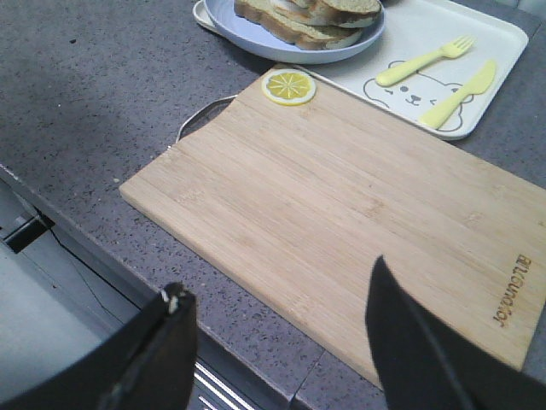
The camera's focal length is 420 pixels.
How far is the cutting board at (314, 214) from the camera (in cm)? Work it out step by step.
Physical span ≈ 32.8 cm
Edge pixels: (174, 145), (536, 324)
Apparent span = √((536 − 174)² + (324 − 145)²) = 404 px
Distance = focal length × physical span ÷ apparent span = 420 × 32.8 ÷ 404 = 34.1 cm
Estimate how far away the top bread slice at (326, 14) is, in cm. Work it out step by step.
Physical span ≈ 11.3 cm
Edge pixels: (281, 14), (378, 14)
Apparent span = 378 − 281 = 97 px
Distance = focal length × physical span ÷ apparent span = 420 × 11.3 ÷ 97 = 48.9 cm
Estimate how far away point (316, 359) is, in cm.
30.1
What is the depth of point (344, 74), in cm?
49.7
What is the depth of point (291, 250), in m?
0.335
